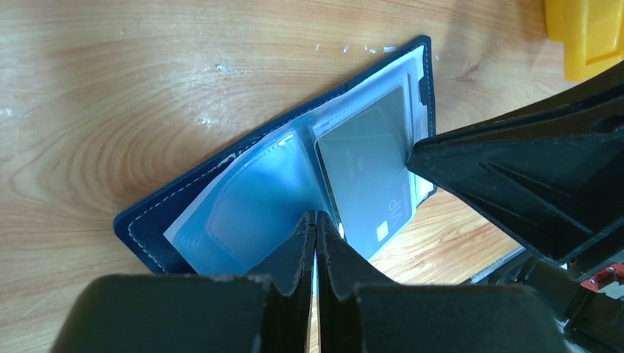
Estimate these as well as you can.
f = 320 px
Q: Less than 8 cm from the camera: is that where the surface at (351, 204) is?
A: No.
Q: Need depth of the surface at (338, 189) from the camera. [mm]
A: 148 mm.
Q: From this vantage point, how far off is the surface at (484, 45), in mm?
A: 191 mm.
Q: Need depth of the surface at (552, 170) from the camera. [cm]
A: 12.8 cm.
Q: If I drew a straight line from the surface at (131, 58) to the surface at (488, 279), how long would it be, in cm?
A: 40.6 cm.
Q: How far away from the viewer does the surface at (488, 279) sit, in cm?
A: 37.0 cm.
